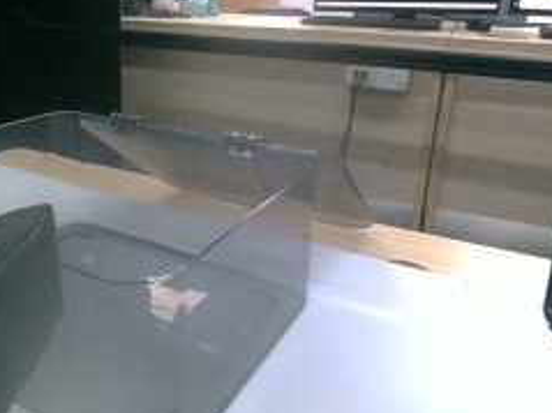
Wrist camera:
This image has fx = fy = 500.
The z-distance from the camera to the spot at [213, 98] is 1.63 metres.
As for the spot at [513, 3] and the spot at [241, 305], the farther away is the spot at [513, 3].
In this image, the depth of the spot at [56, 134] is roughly 0.39 metres.
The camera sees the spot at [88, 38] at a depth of 1.29 metres.
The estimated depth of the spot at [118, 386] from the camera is 0.21 metres.
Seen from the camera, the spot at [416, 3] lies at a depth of 1.62 metres.
